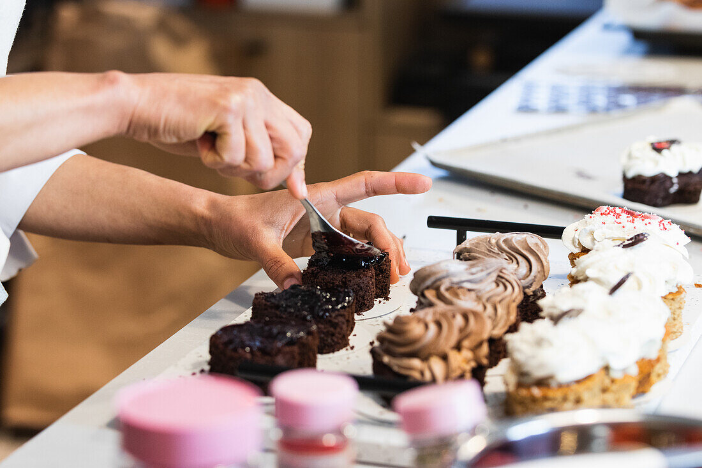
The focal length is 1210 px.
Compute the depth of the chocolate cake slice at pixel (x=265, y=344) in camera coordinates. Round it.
74 cm
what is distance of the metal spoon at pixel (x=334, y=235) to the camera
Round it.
90 cm
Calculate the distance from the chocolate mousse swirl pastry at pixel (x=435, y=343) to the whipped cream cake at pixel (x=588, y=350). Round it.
9 cm
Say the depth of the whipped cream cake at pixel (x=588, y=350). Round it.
69 cm
